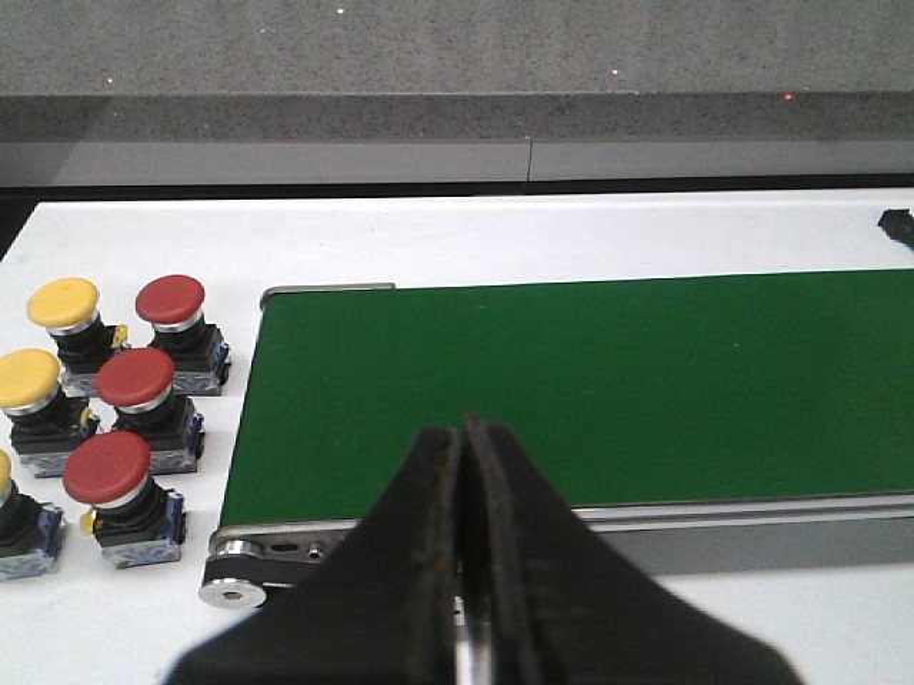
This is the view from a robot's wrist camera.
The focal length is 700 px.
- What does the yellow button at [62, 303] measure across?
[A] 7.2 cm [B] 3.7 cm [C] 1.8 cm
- B
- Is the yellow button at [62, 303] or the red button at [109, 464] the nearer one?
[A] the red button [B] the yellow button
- A
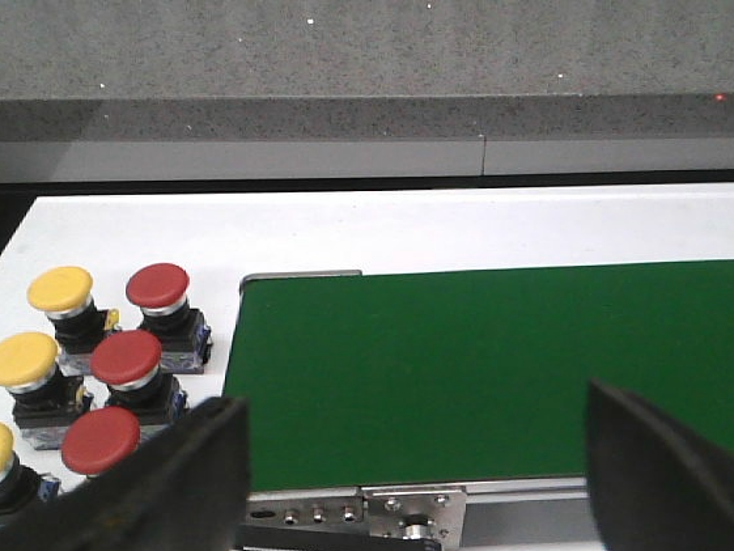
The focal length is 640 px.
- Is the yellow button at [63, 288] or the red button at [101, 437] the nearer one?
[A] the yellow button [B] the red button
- B
